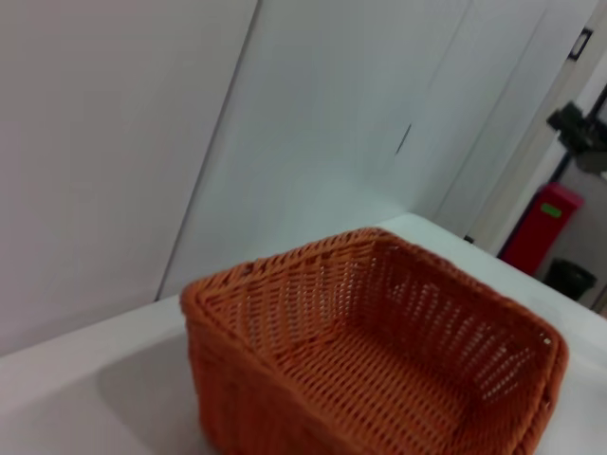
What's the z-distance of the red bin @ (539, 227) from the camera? 118.3 inches.
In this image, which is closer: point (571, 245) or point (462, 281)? Point (462, 281).
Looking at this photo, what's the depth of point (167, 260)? 17.7 inches.
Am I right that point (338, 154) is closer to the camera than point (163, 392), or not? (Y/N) N.
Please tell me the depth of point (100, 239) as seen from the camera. 14.8 inches.
